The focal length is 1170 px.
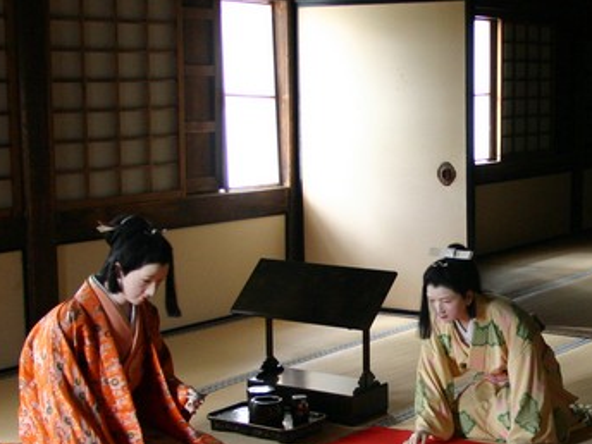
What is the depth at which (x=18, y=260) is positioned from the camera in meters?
5.60

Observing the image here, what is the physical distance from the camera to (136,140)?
6.25m

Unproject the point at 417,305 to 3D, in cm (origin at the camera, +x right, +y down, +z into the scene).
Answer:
(69, 48, 665)

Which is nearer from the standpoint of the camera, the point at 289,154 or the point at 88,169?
the point at 88,169

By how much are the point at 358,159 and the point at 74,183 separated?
1746mm

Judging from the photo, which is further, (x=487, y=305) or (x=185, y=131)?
(x=185, y=131)

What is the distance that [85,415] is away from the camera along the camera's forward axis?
362 cm

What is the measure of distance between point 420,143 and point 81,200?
1906mm

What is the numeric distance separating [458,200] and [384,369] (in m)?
1.42

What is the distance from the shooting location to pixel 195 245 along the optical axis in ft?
21.5

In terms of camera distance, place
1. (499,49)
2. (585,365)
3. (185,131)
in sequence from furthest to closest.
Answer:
(499,49) > (185,131) > (585,365)

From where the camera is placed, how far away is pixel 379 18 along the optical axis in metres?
6.70

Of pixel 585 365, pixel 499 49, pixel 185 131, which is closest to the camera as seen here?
pixel 585 365

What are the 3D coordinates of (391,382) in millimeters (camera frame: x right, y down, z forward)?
(424, 717, 5204)

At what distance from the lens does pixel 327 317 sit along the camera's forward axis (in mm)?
4650

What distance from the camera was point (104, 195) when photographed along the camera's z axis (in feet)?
19.9

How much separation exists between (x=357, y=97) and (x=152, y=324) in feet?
10.7

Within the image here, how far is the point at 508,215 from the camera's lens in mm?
9167

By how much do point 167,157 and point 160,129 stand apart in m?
0.15

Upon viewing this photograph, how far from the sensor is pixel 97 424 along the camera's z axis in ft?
11.9

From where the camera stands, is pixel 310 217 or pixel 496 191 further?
pixel 496 191

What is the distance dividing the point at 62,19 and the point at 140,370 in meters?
2.50

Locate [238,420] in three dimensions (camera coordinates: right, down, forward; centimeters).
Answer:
(-22, 76, 452)
